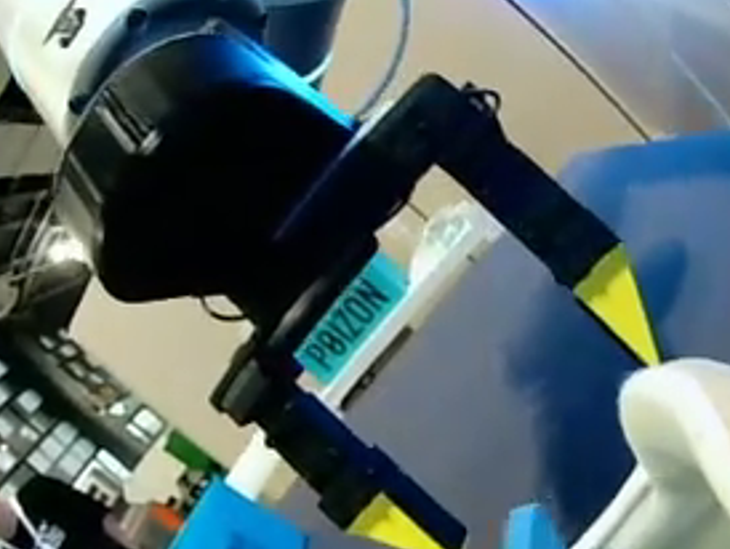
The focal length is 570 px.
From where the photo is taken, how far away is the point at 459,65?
6.386 ft

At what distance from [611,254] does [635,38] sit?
83.14 inches

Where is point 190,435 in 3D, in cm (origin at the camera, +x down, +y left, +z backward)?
(72.0, 88.3, -258.7)

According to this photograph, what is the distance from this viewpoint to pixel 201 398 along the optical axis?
2548mm

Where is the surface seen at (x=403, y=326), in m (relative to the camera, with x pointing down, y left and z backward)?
(0.156, -0.116, -1.690)

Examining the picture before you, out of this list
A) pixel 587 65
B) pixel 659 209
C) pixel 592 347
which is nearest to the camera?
pixel 592 347

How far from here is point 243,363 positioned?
0.19m

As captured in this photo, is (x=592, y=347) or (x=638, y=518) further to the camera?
(x=592, y=347)

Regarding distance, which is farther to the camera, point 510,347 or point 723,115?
point 723,115

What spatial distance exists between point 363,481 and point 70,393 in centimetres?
743.1

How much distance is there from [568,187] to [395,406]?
0.39 m

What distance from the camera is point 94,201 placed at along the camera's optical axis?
0.12m

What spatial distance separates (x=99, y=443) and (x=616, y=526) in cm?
729.3

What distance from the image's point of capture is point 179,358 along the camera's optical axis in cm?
252.3

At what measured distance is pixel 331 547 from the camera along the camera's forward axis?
0.56 m

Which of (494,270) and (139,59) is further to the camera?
(494,270)

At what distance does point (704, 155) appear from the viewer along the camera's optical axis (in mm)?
439

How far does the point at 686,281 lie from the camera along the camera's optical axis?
32.4 cm

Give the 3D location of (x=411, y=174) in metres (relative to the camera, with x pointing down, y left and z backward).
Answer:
(-0.029, -0.013, -0.165)

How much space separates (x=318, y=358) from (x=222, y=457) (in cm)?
116.1

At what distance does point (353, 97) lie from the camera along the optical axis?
2062 millimetres

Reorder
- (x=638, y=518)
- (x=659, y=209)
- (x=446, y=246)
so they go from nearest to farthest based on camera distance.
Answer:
(x=638, y=518)
(x=659, y=209)
(x=446, y=246)

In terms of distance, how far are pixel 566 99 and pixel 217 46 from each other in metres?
2.00
